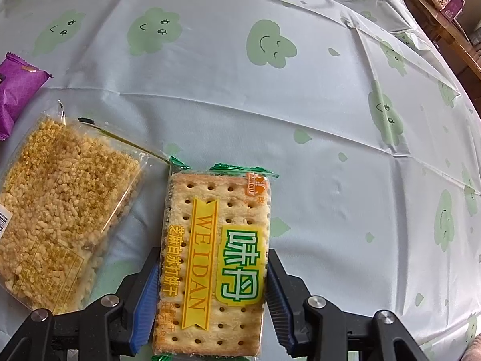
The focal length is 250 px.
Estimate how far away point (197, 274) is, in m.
0.100
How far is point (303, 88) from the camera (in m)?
0.169
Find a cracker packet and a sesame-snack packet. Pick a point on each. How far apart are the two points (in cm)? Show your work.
Cracker packet: at (219, 210), depth: about 11.1 cm
Sesame-snack packet: at (70, 181), depth: about 10.6 cm
Gap across the image: about 7.4 cm
Depth gap = 11.1 - 10.6 = 0.5 cm
Total distance = sqrt(gap across the image^2 + depth gap^2) = sqrt(7.4^2 + 0.5^2) = 7.4 cm
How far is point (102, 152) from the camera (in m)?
0.113
